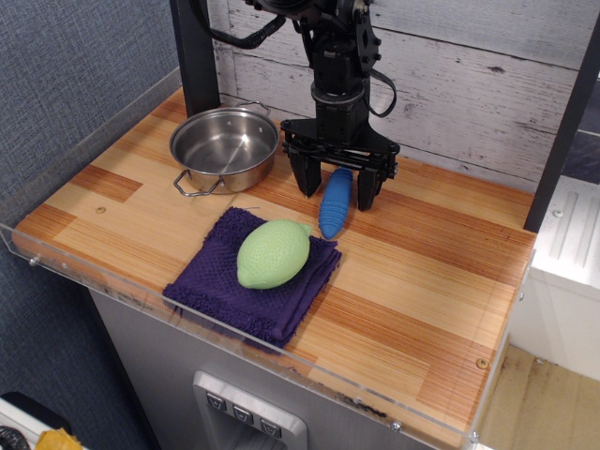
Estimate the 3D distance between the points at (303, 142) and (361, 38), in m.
0.116
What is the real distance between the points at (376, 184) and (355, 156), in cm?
3.0
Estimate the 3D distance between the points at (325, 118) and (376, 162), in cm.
5.5
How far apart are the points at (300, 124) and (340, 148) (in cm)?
4.6
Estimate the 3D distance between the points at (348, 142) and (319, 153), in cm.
3.7
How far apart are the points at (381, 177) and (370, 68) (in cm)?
9.1
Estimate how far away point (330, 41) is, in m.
0.415
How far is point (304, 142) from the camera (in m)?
0.483
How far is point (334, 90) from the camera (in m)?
0.423
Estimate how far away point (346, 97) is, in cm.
42.3
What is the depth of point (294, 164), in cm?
49.1
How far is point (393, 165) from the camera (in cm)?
46.3
